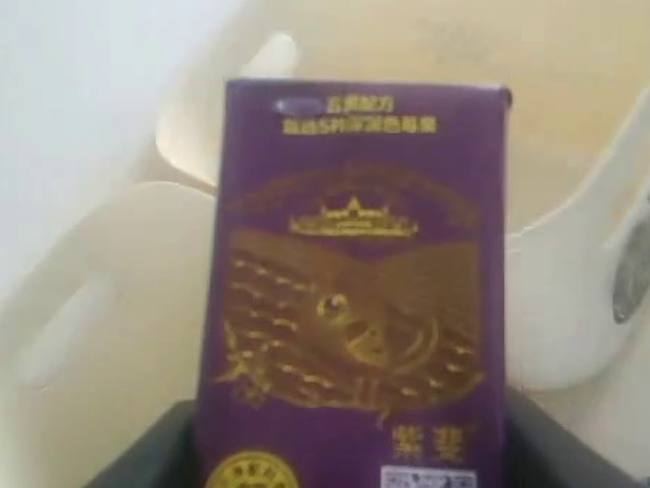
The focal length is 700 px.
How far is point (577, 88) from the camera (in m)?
0.389
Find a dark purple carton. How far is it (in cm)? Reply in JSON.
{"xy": [349, 408], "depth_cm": 10.3}
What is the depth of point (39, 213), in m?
0.355
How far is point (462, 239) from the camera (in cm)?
10.7
